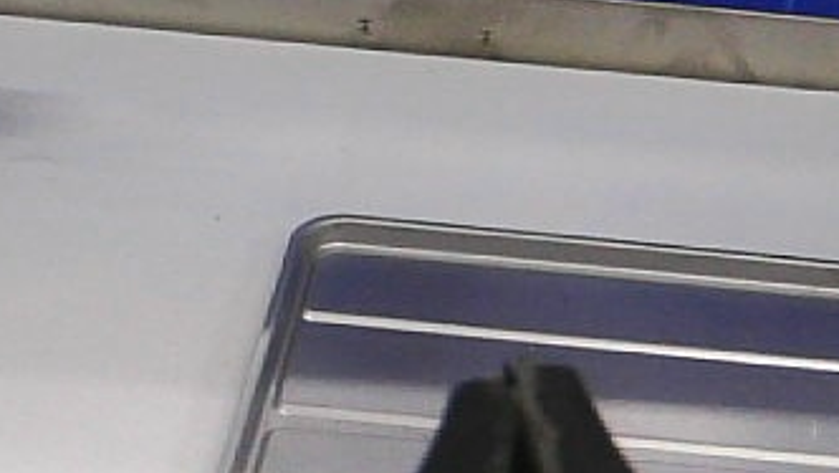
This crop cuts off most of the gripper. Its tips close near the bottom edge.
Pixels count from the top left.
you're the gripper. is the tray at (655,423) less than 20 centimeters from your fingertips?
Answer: no
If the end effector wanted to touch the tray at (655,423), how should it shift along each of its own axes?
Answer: right: 4.4 centimeters, down: 14.5 centimeters and forward: 22.4 centimeters
